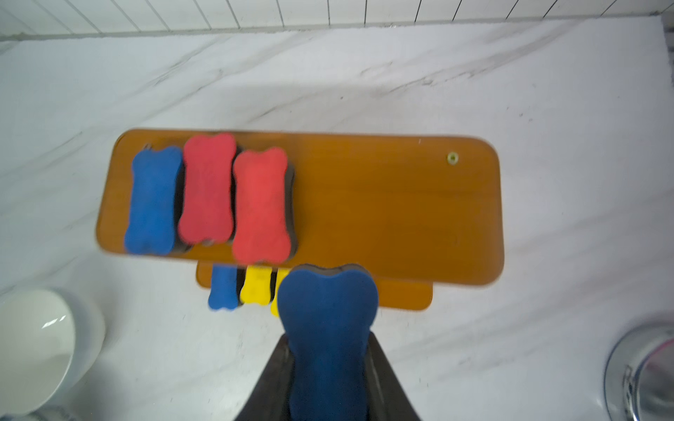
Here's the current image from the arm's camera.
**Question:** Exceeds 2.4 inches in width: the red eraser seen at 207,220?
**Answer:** No.

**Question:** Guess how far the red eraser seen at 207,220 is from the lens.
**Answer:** Estimated at 16 centimeters.

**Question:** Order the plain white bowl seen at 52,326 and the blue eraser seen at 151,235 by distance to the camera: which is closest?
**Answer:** The blue eraser is nearer.

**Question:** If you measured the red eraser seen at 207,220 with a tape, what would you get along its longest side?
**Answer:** About 7 centimeters.

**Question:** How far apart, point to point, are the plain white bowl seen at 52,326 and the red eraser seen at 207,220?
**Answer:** approx 31 centimeters

